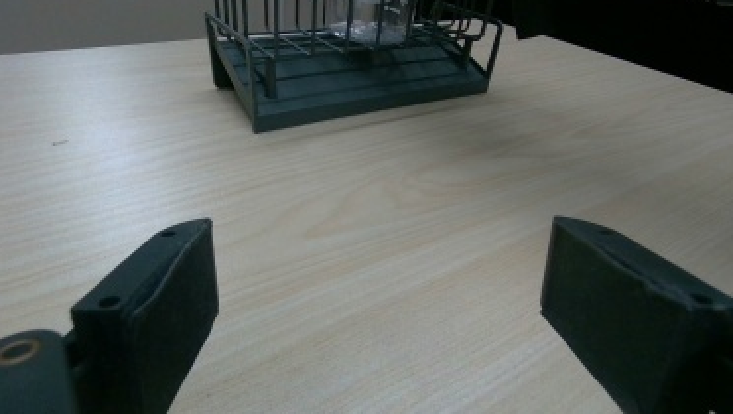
1. Which is farther from the spot the photo was taken from, the spot at x=550, y=160 or the table near x=373, y=217? Answer in a sentence.
In this photo, of the spot at x=550, y=160 and the table near x=373, y=217, the more distant one is the spot at x=550, y=160.
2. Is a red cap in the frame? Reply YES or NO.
NO
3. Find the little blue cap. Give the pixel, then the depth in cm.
There isn't a little blue cap in this view.
